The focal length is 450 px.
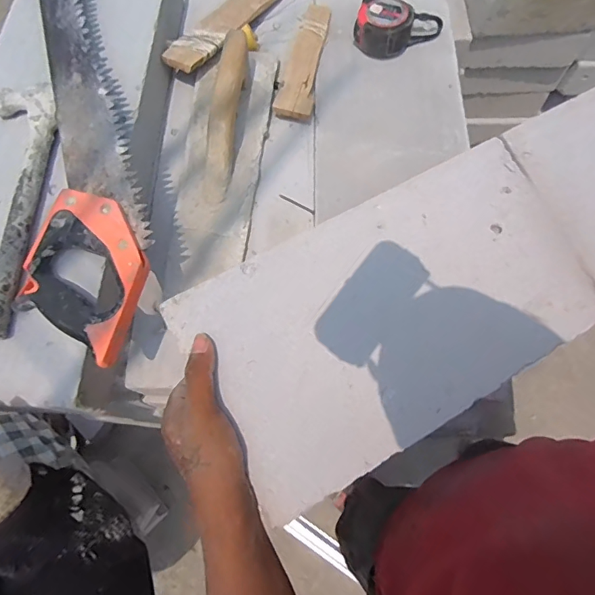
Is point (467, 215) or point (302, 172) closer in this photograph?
point (467, 215)

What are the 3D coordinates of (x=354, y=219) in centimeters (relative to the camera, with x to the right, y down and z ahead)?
(5.2, -7.1, 39.8)

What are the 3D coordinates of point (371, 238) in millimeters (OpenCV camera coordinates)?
(66, -53, 396)

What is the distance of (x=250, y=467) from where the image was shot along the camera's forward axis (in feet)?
1.163

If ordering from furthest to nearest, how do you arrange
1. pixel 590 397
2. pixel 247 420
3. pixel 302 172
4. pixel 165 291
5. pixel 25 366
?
pixel 590 397 → pixel 302 172 → pixel 165 291 → pixel 25 366 → pixel 247 420

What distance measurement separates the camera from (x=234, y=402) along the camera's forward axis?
1.179 ft

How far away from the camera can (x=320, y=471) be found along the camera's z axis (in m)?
0.361

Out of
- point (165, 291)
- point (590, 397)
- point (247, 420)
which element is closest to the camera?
point (247, 420)

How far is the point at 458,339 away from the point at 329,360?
0.381 feet

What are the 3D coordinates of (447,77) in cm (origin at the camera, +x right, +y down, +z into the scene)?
(20.7, -30.4, 60.1)

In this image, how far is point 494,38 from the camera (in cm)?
74.3

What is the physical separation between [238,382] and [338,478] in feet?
0.358

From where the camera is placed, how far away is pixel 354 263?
39.1 centimetres

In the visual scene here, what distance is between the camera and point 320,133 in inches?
22.55

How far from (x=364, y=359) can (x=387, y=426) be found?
2.22 inches

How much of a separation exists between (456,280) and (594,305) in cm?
13.5

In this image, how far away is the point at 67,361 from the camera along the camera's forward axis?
407 millimetres

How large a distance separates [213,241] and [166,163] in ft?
0.463

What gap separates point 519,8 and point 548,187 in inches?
17.61

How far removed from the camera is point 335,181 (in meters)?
0.549

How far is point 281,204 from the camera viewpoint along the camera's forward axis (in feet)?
1.768

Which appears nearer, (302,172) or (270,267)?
(270,267)

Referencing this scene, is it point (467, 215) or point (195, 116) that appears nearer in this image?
point (467, 215)
